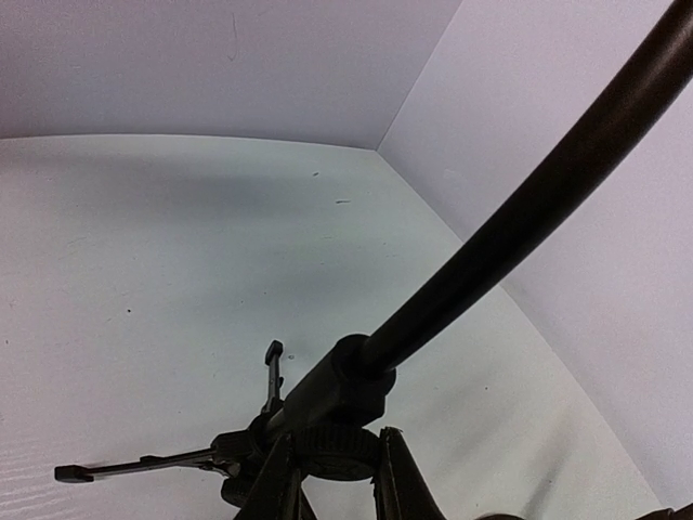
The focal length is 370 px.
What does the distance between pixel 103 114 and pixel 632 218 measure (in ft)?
2.285

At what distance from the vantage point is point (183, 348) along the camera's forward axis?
25.2cm

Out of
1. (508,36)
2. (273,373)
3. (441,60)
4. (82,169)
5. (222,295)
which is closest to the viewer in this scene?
(273,373)

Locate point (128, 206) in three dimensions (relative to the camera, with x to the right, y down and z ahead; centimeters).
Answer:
(-20.6, -5.3, 32.2)

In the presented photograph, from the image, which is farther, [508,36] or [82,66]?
[508,36]

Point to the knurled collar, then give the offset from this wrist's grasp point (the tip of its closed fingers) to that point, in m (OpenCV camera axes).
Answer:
(338,450), offset (0.001, -0.007, -0.012)

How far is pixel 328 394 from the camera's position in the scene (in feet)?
0.283

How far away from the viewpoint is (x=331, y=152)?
1.974 feet

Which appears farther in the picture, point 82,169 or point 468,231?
point 468,231

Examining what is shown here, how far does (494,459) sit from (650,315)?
312mm

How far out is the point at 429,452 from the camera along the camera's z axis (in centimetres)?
27.3

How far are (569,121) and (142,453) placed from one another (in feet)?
1.981

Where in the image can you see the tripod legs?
(130, 468)

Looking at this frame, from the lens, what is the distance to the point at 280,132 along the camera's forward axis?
1.829 feet

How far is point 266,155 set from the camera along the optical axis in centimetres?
50.2

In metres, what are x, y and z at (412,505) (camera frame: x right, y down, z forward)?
(0.014, 0.047, 0.060)

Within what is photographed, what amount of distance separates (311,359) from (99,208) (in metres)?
0.244

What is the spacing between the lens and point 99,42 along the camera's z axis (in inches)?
12.05

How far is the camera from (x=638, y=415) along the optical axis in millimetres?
388
